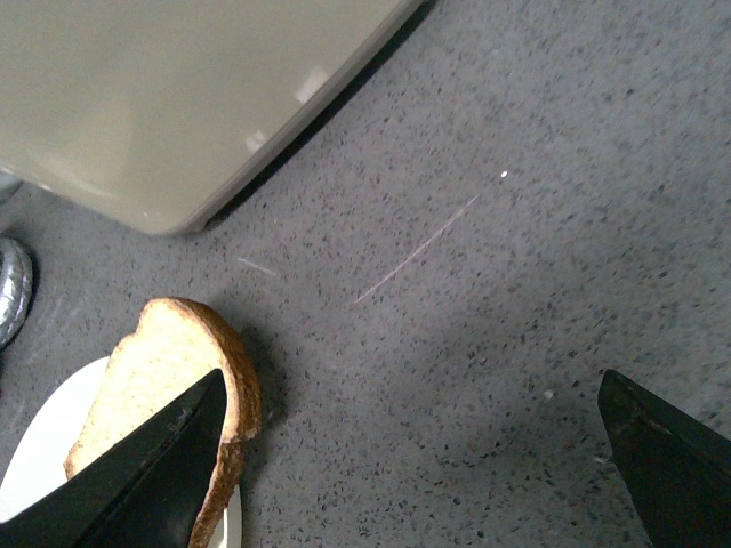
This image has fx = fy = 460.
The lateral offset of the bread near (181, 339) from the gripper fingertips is 9 cm left.
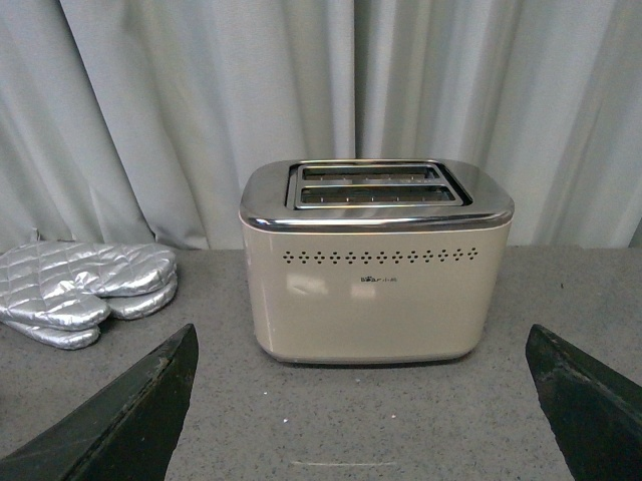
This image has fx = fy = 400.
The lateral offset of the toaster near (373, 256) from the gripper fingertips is 4 cm right.
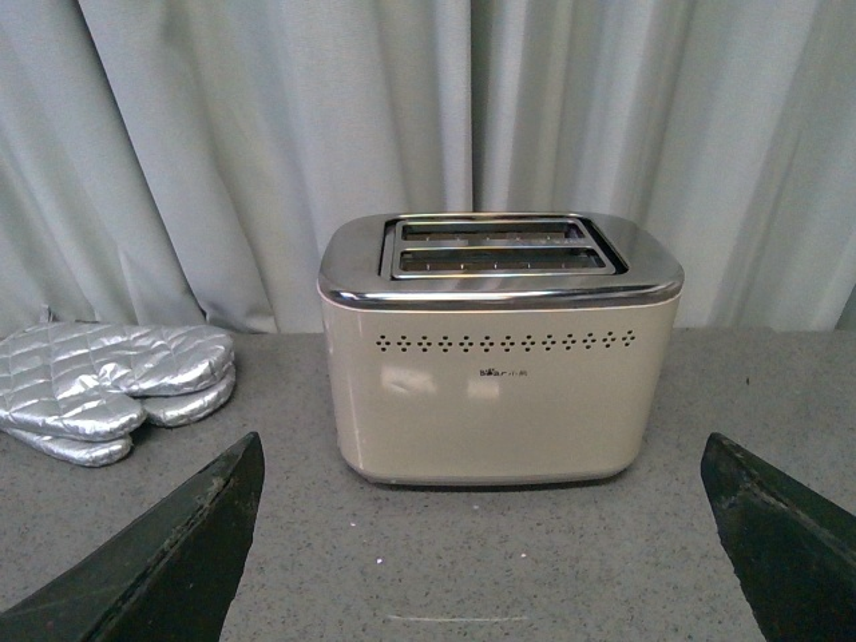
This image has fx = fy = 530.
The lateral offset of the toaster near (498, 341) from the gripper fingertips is 4 cm right.
